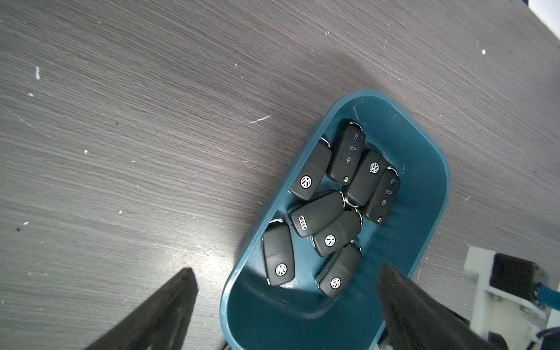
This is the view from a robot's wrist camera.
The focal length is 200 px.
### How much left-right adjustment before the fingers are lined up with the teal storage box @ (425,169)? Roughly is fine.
155 millimetres to the right

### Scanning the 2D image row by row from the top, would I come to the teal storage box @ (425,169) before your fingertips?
yes

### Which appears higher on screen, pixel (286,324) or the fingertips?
the fingertips

